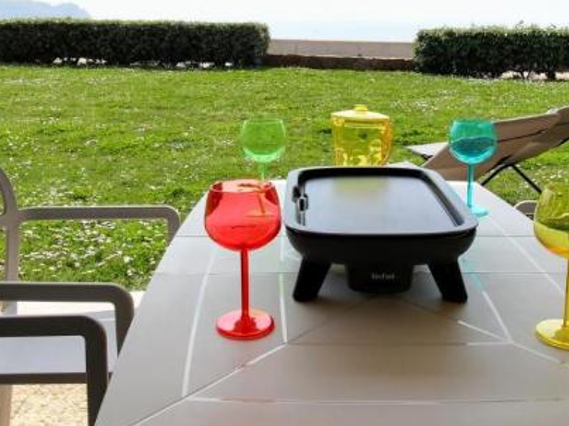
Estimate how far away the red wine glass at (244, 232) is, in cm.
106.5
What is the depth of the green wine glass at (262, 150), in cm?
177.2
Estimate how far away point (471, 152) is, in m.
1.767
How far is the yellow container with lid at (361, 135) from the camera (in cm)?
181.4
